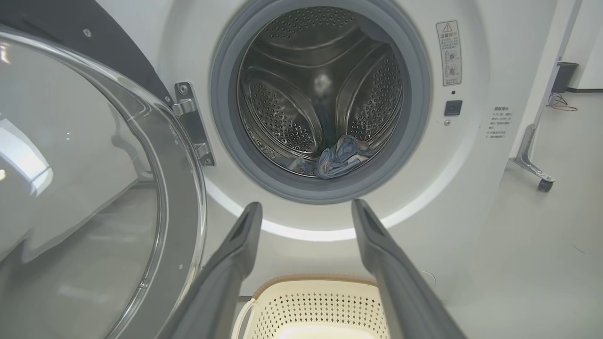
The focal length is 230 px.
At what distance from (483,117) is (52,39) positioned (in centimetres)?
48.8

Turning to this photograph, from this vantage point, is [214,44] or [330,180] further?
[330,180]

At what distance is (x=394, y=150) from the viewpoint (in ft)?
1.265

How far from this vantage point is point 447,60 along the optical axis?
304 millimetres

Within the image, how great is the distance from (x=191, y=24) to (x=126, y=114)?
0.164m

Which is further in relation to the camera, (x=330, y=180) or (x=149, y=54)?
(x=330, y=180)

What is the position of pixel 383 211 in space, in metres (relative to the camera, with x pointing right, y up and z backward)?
(0.155, -0.062, -0.437)

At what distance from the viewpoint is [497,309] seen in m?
0.559

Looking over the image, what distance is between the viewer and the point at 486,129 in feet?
1.073

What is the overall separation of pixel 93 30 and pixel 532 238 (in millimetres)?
1189

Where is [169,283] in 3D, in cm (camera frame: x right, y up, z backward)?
(-15.9, -12.7, -27.4)

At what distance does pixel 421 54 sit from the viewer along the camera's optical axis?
1.000 feet

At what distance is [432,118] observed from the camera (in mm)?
350

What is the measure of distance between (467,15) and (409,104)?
0.122 metres

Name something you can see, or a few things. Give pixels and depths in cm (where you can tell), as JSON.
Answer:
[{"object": "basket", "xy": [311, 282]}, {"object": "washing machine door", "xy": [93, 188]}, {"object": "clothes", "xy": [342, 157], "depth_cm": 41.7}]

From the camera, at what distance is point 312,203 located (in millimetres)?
454

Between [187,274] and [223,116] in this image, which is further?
[223,116]

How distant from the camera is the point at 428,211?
0.412 meters
